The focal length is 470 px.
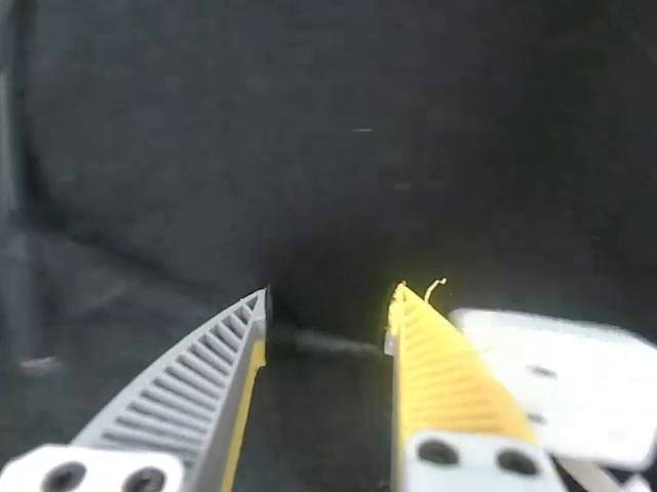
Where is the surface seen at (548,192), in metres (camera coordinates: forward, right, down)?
(0.120, 0.059, -0.012)

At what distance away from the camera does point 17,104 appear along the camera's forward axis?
108 mm

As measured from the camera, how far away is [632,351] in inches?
4.39

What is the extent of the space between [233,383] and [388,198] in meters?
0.058

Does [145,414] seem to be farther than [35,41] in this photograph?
No

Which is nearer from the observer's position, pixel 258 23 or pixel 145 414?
pixel 145 414

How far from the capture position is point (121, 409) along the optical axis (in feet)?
0.273

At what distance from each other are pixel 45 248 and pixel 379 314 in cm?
8.4

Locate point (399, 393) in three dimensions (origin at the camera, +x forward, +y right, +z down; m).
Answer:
(0.090, 0.016, 0.030)

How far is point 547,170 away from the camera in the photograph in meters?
0.119

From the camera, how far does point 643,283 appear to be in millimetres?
125

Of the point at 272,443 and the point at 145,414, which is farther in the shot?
the point at 272,443

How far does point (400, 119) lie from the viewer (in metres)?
0.115

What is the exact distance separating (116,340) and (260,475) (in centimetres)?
5.3

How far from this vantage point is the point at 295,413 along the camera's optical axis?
12.6 centimetres

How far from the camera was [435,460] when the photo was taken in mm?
76

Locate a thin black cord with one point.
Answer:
(318,343)

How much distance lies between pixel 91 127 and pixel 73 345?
0.055 m
